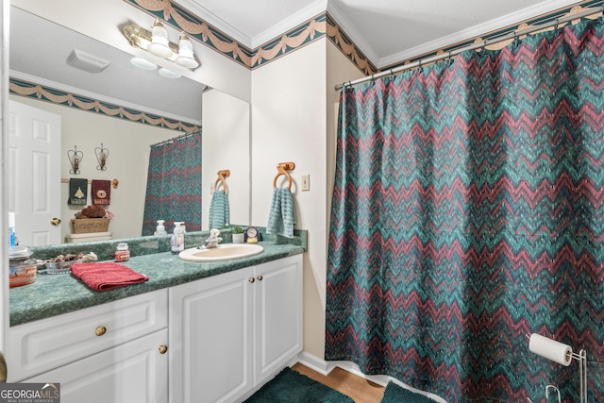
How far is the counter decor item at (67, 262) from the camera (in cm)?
117.8
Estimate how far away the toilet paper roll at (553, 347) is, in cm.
106.2
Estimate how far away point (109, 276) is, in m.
1.028
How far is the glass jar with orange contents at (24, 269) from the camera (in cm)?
97.9
